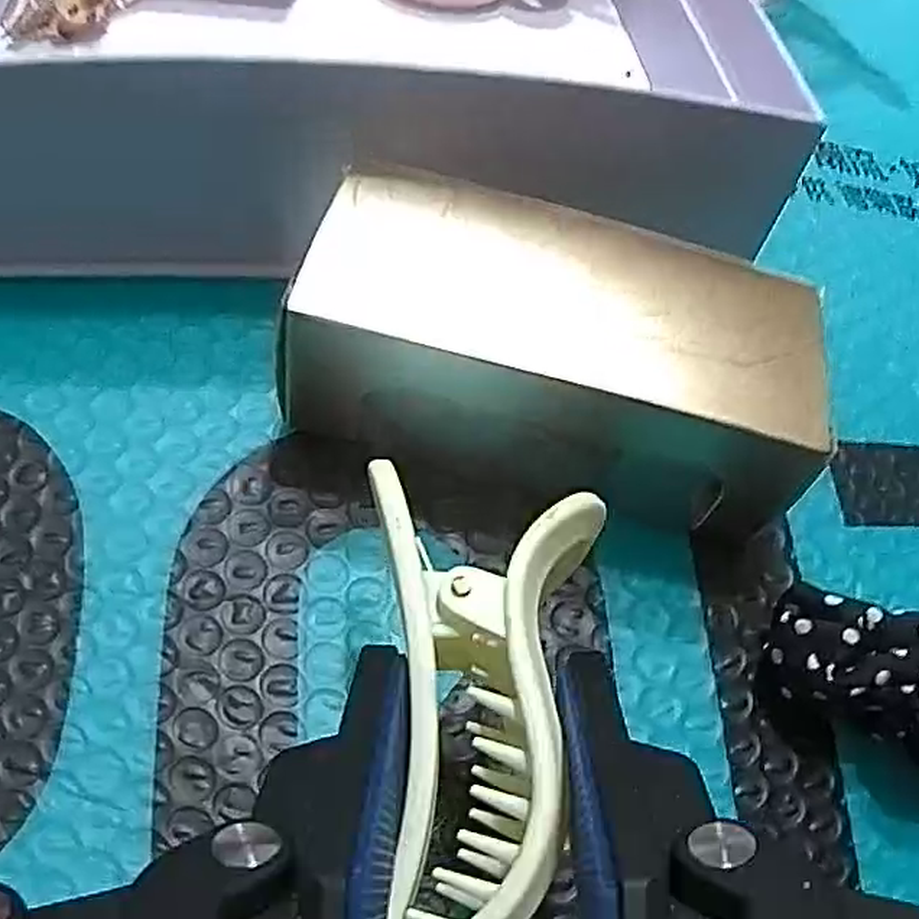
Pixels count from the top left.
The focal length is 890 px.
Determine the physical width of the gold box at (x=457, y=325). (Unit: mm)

53 millimeters.

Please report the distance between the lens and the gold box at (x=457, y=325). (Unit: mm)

148 millimeters.

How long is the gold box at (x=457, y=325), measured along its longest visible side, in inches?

4 inches.

